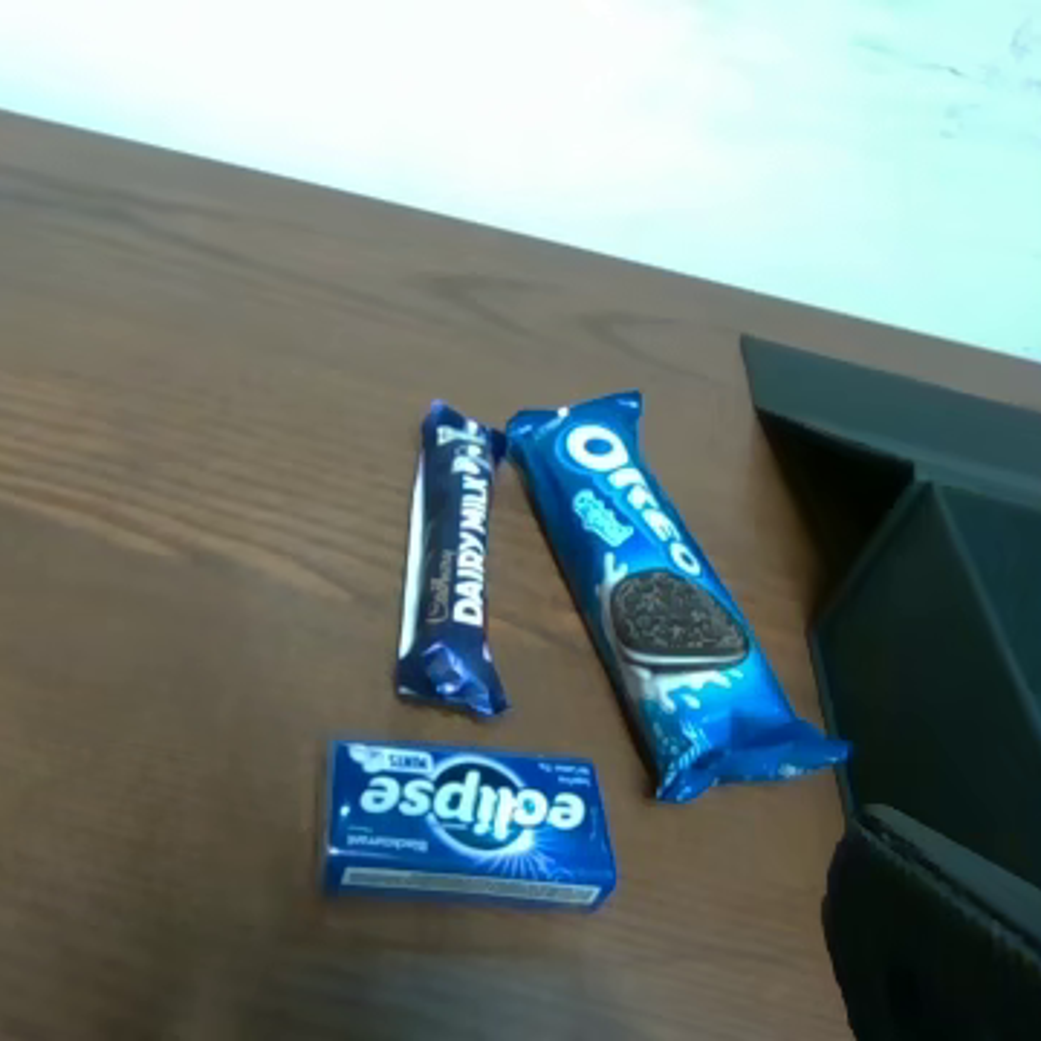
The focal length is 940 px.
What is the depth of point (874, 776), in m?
0.29
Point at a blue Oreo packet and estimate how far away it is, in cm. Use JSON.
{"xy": [721, 735], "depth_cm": 27.0}
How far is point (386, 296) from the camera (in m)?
0.50
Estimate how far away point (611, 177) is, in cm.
57.9
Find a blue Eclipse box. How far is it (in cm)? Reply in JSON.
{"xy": [472, 825], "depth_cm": 24.6}
